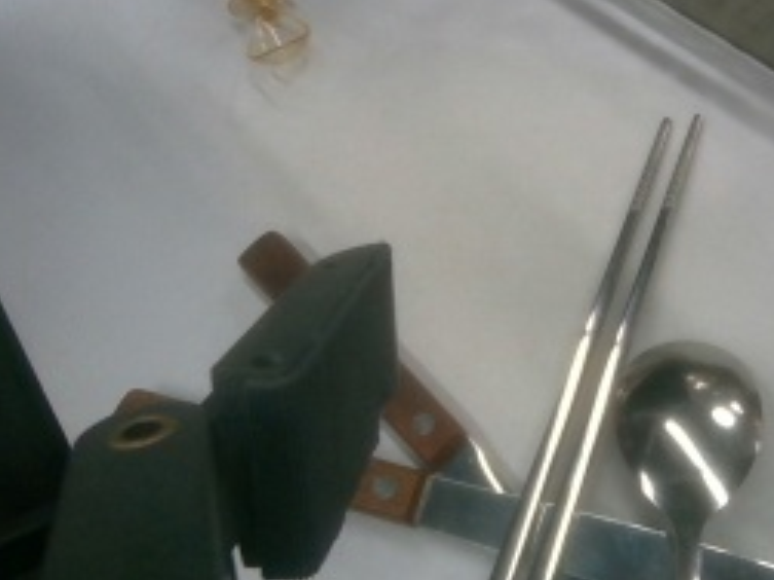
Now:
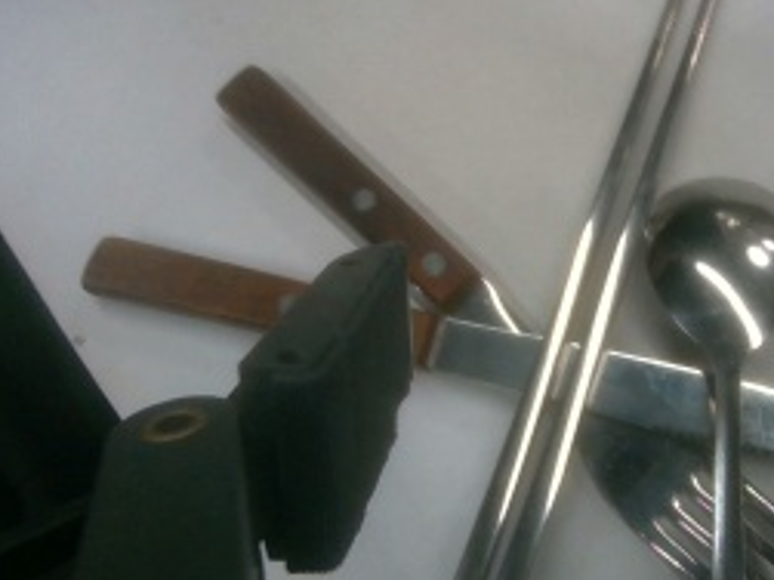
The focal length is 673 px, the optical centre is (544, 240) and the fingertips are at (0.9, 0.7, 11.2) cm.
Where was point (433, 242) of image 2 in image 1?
[423, 401]
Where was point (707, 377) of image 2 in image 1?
[670, 540]
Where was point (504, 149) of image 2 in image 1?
[493, 311]
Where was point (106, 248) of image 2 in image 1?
[130, 398]
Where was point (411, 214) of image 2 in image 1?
[405, 375]
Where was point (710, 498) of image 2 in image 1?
out of view
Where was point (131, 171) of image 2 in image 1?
[158, 326]
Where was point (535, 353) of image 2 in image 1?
[514, 510]
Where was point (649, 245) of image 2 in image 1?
[622, 405]
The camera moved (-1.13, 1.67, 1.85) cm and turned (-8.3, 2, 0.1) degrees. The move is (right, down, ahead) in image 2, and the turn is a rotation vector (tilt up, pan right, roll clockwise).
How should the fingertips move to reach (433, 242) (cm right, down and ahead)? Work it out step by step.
In image 1: (423, 401)
Lens distortion: small
Without the rotation = (423, 401) rotated by (8.3, -2, -0.1) degrees = (402, 302)
Disparity in y = 302 - 242 = 60 px
Pixels from centre = 302 - 240 = 62 px
Depth = (focal length * move down - pixels from centre * move ahead) / disparity = (673 * 1.67 - 62 * 1.85) / 60 = (1123.91 - 114.7) / 60 = 1009.21 / 60 = 16.8 cm
Right of the camera = (x - centre x) * depth / focal length = (433 - 544) * 16.8 / 673 = -2.8 cm
Down from the camera = (y - centre y) * depth / focal length = (242 - 240) * 16.8 / 673 = 0.0 cm
From the fingertips = (right, down, depth) - fingertips = (-2.8, 0.0, 16.8) - (0.9, 0.7, 11.2) = (-3.7, -0.7, 5.6) cm
Between the fingers? no
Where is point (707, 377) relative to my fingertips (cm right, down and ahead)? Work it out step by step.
In image 1: (670, 540)
Lens distortion: small
Without the rotation = (670, 540) rotated by (8.3, -2, -0.1) degrees = (640, 428)
Disparity in x = 640 - 707 = -67 px
Pixels from centre = 640 - 544 = 96 px
Depth = (focal length * move right - pixels from centre * move ahead) / disparity = (673 * (-1.13) - 96 * 1.85) / (-67) = (-760.49 - 177.6) / (-67) = -938.09 / (-67) = 14.0 cm
Right of the camera = (x - centre x) * depth / focal length = (707 - 544) * 14.0 / 673 = 3.4 cm
Down from the camera = (y - centre y) * depth / focal length = (377 - 240) * 14.0 / 673 = 2.8 cm
From the fingertips = (right, down, depth) - fingertips = (3.4, 2.8, 14.0) - (0.9, 0.7, 11.2) = (2.5, 2.1, 2.8) cm
Between the fingers? no
